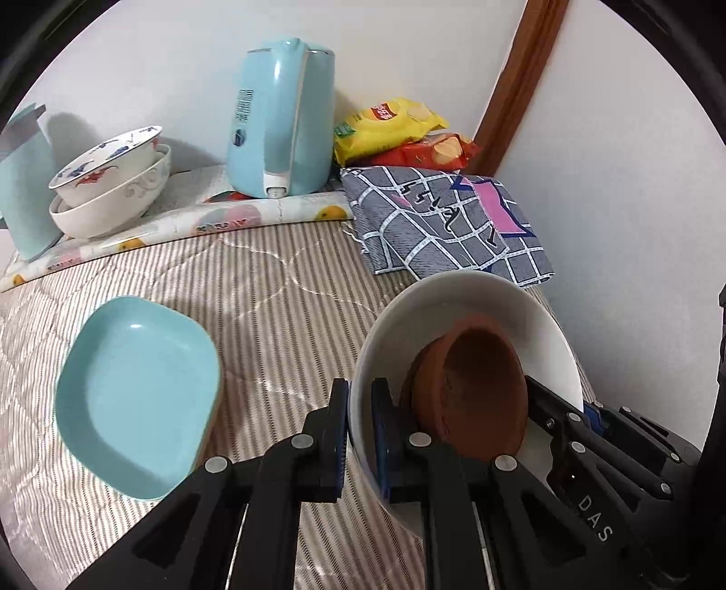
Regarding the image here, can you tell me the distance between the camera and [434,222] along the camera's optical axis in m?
0.301

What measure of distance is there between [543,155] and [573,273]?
0.766ft

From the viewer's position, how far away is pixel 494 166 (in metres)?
0.500

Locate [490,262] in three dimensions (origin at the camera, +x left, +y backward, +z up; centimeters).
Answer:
(-15.8, -30.5, 6.5)

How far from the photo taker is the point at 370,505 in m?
0.171

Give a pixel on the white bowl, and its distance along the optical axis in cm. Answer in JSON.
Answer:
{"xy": [458, 300], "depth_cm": 13.2}

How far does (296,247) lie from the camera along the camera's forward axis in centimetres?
29.5

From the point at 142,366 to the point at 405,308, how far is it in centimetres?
20.5

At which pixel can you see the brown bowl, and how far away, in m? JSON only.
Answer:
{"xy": [477, 386], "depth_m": 0.130}

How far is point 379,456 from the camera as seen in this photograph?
0.080 m

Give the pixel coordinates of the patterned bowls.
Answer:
(109, 182)

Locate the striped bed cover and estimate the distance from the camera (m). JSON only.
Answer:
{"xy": [282, 291], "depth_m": 0.261}

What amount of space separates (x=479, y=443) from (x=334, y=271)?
21.8 cm

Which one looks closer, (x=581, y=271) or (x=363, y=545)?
(x=363, y=545)

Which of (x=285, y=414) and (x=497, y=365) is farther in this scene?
(x=285, y=414)

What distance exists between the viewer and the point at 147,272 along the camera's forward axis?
9.31 inches

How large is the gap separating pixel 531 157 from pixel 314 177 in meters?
0.431

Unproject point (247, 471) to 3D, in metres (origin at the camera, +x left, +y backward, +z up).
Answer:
(0.032, -0.068, -0.046)

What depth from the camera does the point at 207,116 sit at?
0.302 meters

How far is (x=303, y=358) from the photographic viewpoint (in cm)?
22.7

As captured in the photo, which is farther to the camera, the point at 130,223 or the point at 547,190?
the point at 547,190
